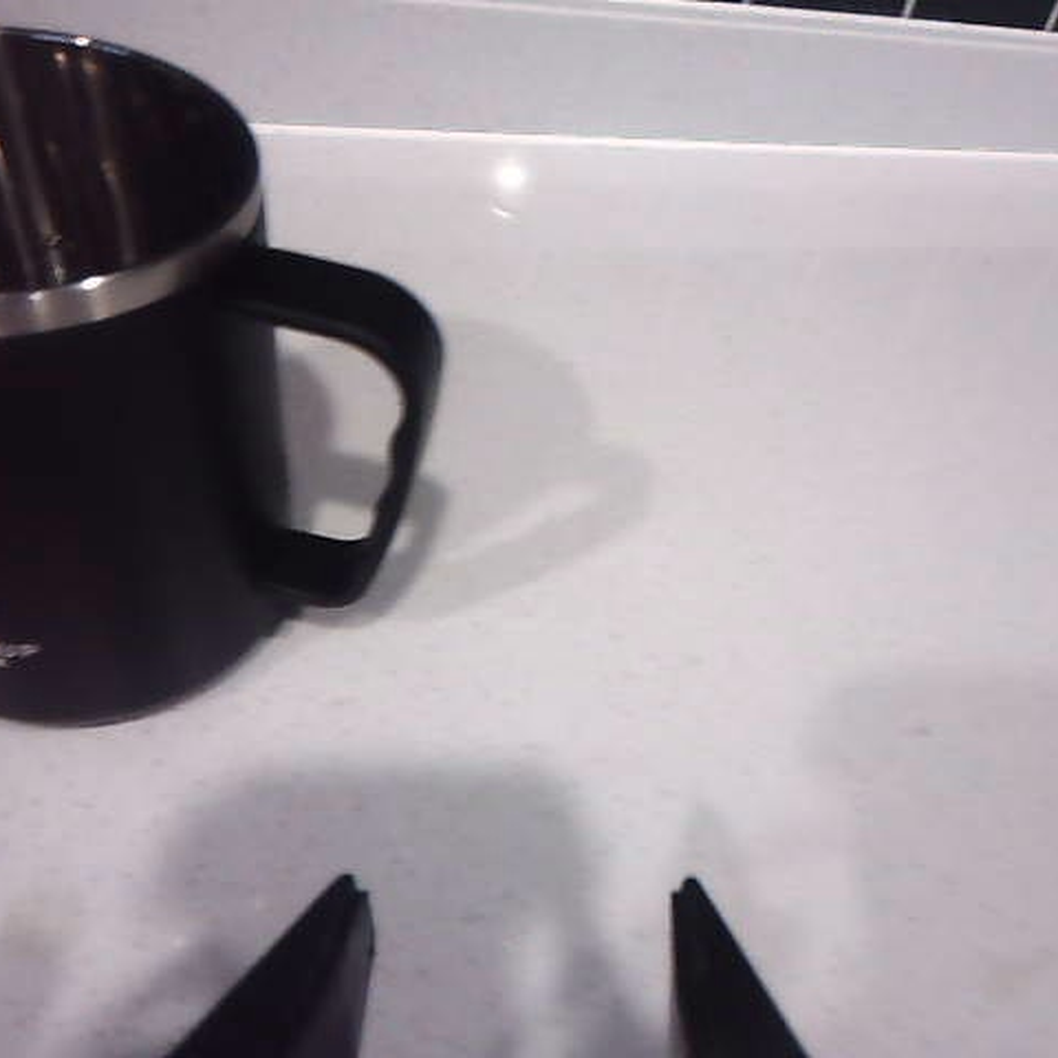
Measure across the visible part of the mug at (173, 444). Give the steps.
Actual size ~ 12.5 cm
Opposite edges: (173, 65), (173, 704)
Size in the image = 704 - 65 = 639 px
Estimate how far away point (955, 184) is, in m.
0.467
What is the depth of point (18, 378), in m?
0.145
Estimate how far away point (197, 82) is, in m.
0.182
